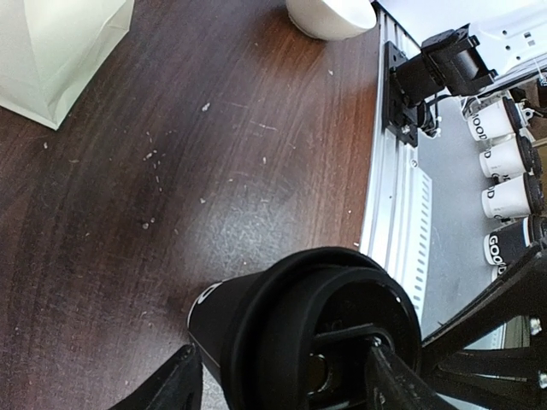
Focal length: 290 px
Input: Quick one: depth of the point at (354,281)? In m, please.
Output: 0.091m
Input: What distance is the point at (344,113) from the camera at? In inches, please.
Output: 11.9in
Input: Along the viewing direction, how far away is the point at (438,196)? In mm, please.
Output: 384mm
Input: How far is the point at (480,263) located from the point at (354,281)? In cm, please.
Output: 49.7cm
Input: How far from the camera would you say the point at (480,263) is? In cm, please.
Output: 44.1cm
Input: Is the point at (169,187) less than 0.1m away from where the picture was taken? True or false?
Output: false
